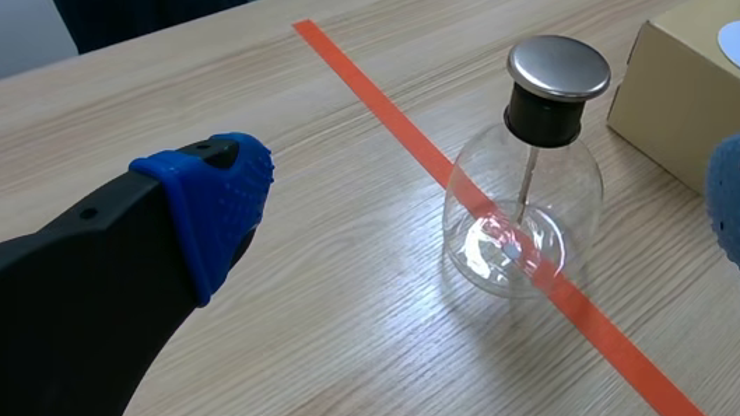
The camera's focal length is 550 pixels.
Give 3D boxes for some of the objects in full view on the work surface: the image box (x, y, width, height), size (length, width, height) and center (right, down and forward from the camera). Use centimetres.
- clear glass bottle: [443, 35, 167, 263]; [8.4, 5.9, 15.3]; [8.6, -1.1, 29.7] cm

